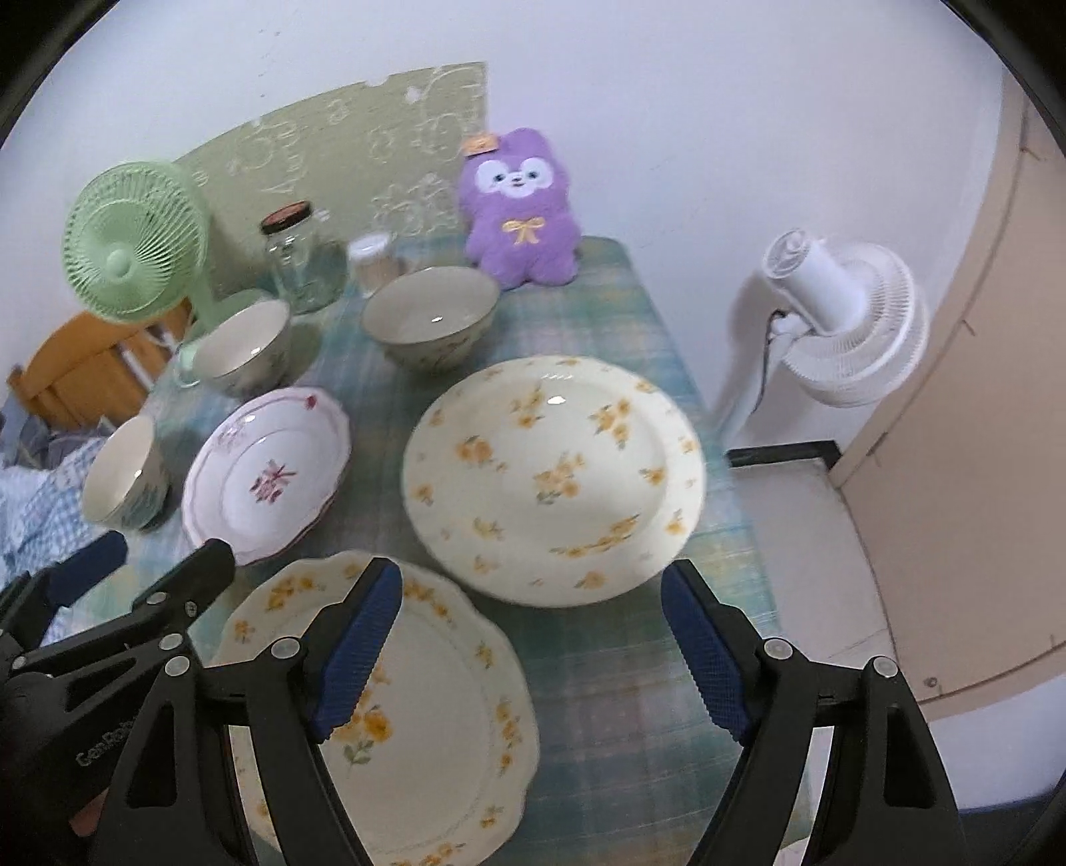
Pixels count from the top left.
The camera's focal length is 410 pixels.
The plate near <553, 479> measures 203 mm across.
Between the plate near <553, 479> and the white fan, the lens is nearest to the plate.
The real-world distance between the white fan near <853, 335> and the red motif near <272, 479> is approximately 731 mm.
